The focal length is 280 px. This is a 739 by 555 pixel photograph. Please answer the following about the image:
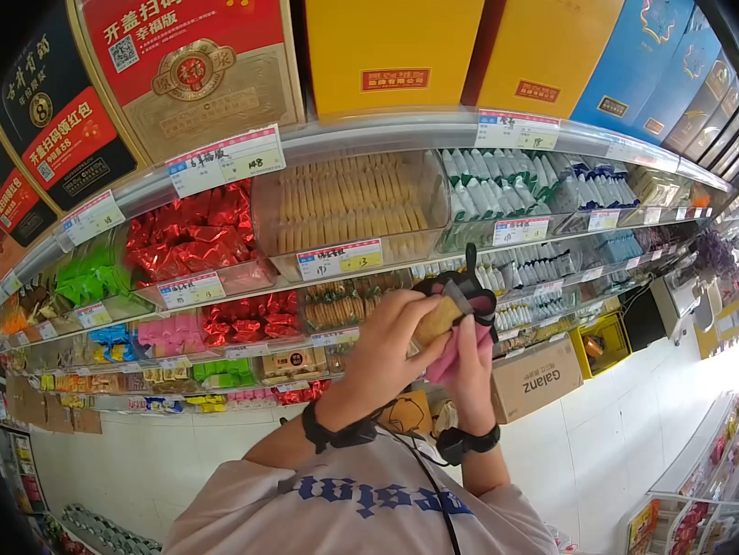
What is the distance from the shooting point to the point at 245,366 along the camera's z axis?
0.809 metres

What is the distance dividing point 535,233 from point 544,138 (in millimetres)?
190

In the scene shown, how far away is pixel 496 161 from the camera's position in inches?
15.63

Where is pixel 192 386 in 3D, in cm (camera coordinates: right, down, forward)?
(-64.3, 38.2, 82.2)

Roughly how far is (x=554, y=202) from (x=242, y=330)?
0.694 m

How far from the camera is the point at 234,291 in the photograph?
38.5 centimetres

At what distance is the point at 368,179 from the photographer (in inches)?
18.38

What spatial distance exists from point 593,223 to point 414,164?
354mm

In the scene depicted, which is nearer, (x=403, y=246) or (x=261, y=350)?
(x=403, y=246)

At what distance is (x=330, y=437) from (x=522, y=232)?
0.394 metres

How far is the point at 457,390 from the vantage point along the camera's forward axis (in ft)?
0.978

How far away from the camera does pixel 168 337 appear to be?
1.922 feet

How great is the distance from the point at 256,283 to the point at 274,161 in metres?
0.222

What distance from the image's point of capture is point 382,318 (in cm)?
27.6

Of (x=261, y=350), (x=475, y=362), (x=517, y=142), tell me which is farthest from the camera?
(x=261, y=350)

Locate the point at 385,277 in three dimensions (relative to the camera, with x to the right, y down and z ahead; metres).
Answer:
(0.039, 0.001, 0.709)

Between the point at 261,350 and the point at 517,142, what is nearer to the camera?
the point at 517,142

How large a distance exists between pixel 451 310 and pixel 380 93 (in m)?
0.224

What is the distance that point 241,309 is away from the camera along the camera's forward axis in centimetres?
58.6

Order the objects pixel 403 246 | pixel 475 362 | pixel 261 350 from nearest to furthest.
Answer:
pixel 475 362, pixel 403 246, pixel 261 350

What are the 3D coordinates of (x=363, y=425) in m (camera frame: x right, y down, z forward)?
(-0.010, 0.190, 0.333)

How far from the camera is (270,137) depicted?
194 millimetres
